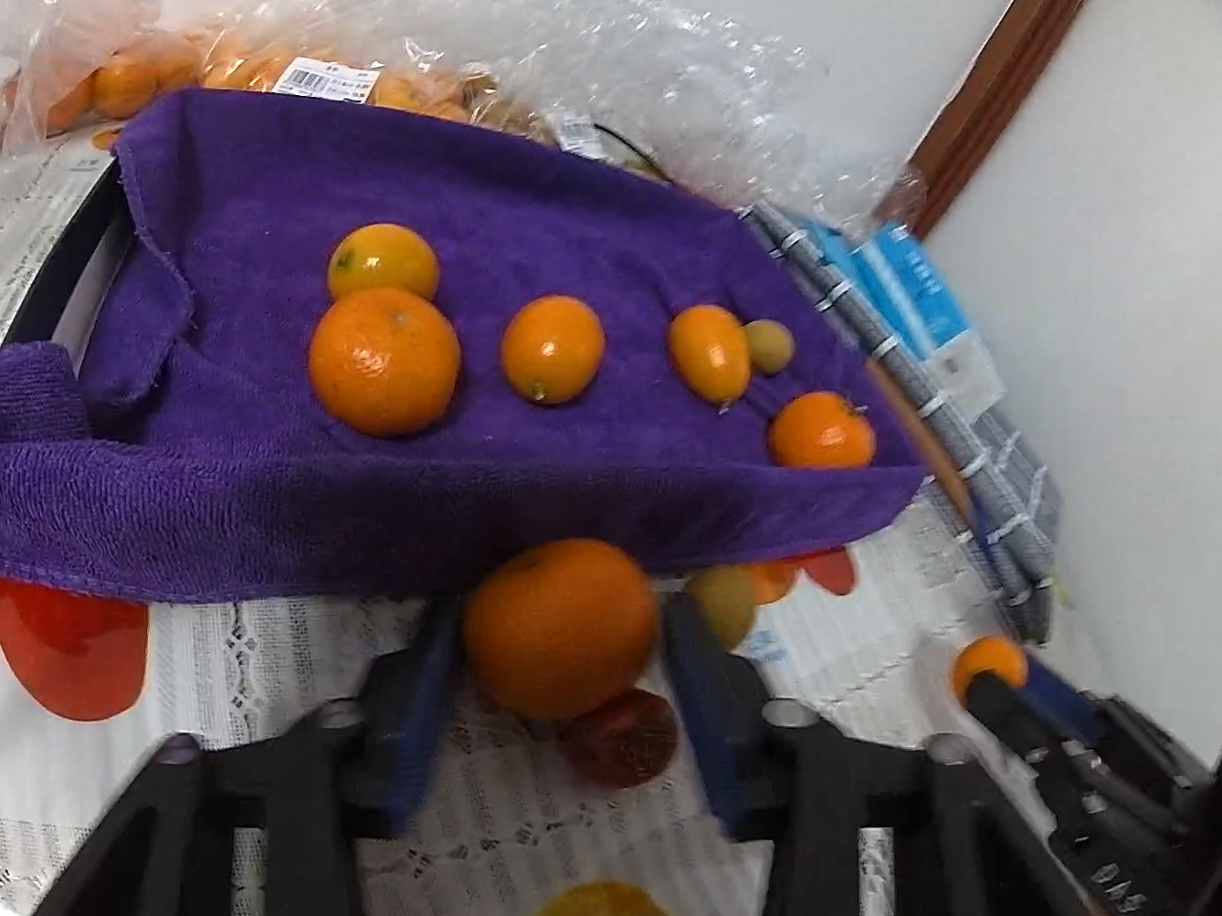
[request] Along the camera's depth axis, is the purple cloth at (194, 470) closer or farther than the oval orange fruit at (553, 342)?
[reply] closer
[request] Toward which side of the frame must the oval orange fruit at (553, 342) be moved to get to the purple cloth at (194, 470)? Say left or right.
[reply] left
[request] Is the oval orange fruit at (553, 342) too wide to grasp if the fingers open to 4.8 centimeters? Yes or no?
[reply] no
